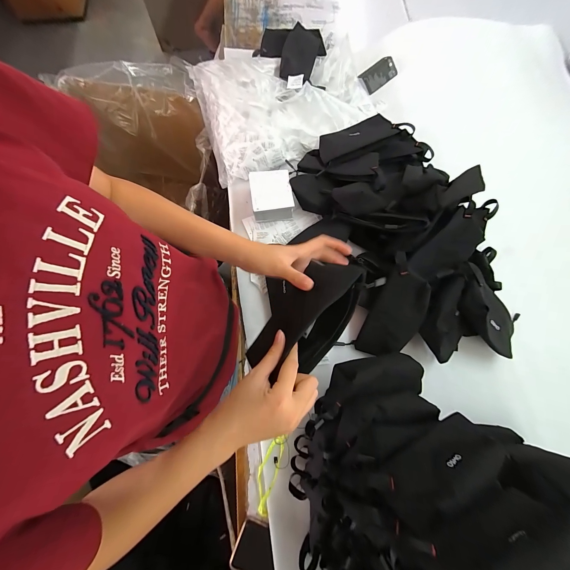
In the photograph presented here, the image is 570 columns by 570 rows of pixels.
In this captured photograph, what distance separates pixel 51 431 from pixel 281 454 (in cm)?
41.6

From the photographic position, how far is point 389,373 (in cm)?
44.5

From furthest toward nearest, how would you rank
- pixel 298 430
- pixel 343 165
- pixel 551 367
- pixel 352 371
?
pixel 551 367, pixel 343 165, pixel 298 430, pixel 352 371

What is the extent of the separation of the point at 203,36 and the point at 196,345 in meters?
2.193

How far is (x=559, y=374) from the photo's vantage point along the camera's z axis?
2.223 ft

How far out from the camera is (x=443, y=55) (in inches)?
28.81

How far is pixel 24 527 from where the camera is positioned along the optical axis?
19.3 cm

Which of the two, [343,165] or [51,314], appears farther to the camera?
[343,165]

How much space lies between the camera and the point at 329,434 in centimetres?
43.3

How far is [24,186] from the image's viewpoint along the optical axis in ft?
0.583

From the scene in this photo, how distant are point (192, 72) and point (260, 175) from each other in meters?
0.401

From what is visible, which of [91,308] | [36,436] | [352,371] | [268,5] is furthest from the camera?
[268,5]

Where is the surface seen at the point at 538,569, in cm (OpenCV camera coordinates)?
(23.3, 26.2, 23.8)

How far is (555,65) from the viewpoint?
75.5 centimetres

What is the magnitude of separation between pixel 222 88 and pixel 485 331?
0.823m

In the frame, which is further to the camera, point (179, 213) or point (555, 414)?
point (555, 414)

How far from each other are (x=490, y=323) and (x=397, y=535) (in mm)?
413

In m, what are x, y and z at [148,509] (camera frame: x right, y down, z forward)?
(-0.147, 0.242, 0.280)

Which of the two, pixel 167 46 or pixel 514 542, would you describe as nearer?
pixel 514 542

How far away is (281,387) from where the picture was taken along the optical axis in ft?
0.872

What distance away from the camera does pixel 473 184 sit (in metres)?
0.543

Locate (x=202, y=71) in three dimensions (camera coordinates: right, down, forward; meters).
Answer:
(-0.220, -0.568, 0.690)

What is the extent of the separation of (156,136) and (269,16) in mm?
593
